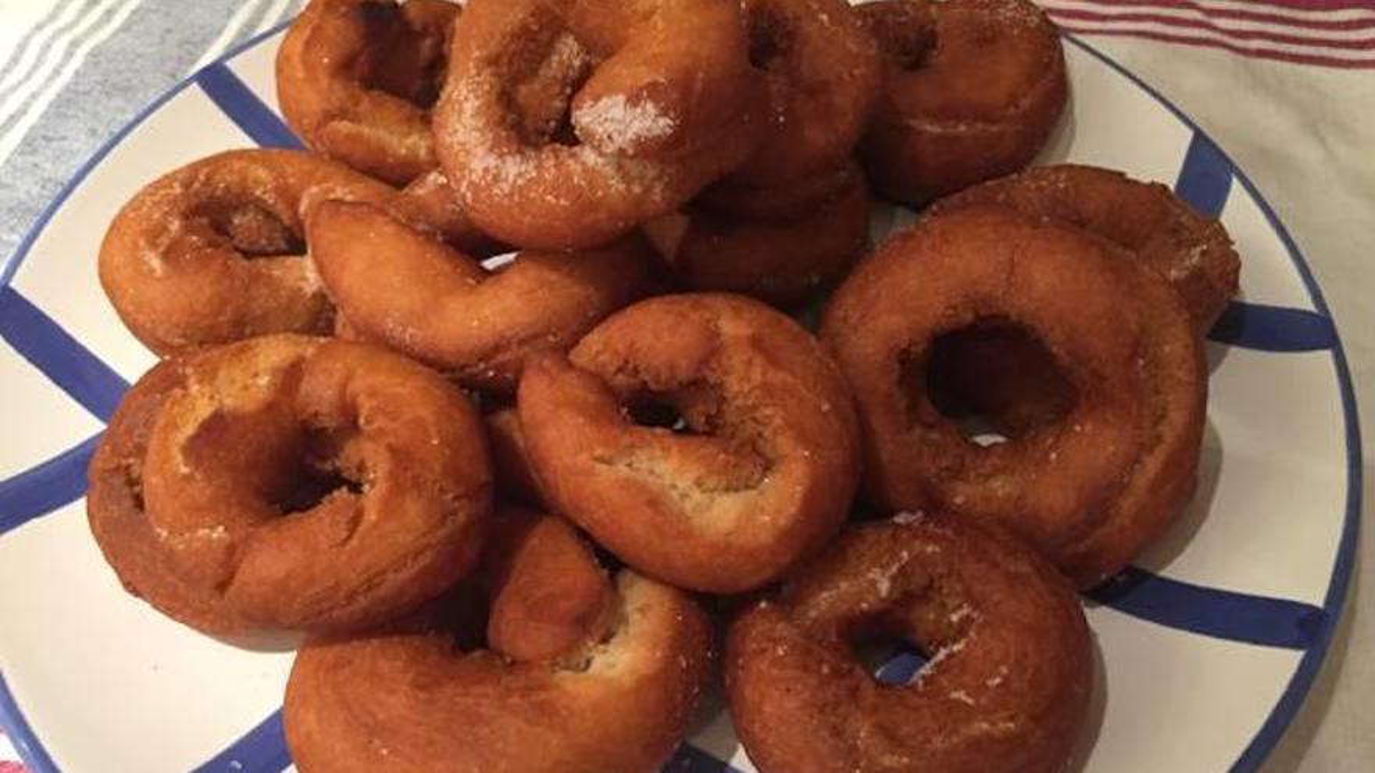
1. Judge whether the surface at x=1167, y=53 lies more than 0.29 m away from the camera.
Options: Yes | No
Yes
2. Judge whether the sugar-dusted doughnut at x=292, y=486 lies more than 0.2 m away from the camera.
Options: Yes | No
Yes
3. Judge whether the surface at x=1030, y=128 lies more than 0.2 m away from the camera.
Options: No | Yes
Yes
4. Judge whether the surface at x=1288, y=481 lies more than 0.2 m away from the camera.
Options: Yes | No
Yes
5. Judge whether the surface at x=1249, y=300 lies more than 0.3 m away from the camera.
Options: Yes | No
Yes
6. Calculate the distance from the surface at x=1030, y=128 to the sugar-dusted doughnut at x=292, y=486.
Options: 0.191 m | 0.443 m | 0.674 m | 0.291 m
0.191 m
